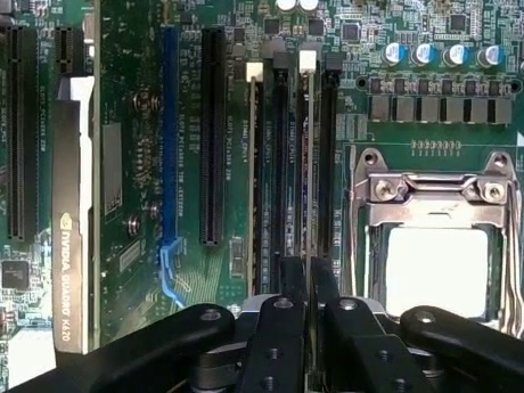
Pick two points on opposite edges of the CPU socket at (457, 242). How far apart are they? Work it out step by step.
Actual size ≈ 6.7 cm
Opposite edges: (365, 240), (521, 244)
Apparent size = √((521 - 365)² + (244 - 240)²) = 156 px
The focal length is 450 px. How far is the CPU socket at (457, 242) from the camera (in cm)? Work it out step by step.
Distance from the camera = focal length · actual size / apparent size = 450 · 6.7 / 156 = 19.3 cm
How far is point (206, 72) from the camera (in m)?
0.189
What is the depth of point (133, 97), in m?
0.147
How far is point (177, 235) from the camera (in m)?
0.194
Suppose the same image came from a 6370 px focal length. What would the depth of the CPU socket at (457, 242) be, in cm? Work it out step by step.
Distance from the camera = focal length · actual size / apparent size = 6370 · 6.7 / 156 = 273.6 cm
